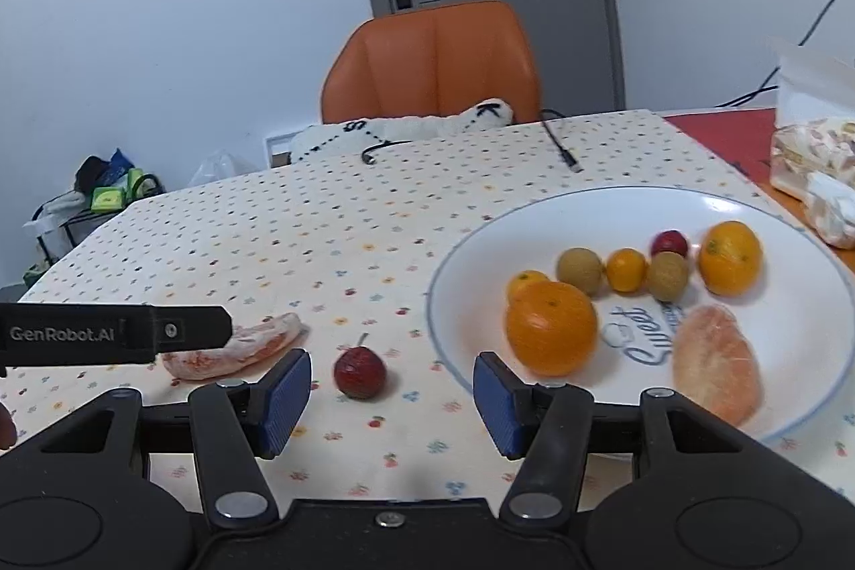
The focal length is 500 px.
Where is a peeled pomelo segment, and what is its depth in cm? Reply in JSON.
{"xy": [716, 369], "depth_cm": 16.5}
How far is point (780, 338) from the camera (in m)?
0.18
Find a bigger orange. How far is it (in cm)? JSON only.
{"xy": [552, 324], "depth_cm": 19.7}
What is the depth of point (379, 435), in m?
0.21
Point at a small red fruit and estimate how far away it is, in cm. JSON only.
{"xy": [359, 369], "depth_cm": 22.9}
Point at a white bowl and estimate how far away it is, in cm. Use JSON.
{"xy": [798, 318], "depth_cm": 17.7}
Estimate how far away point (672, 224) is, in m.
0.27
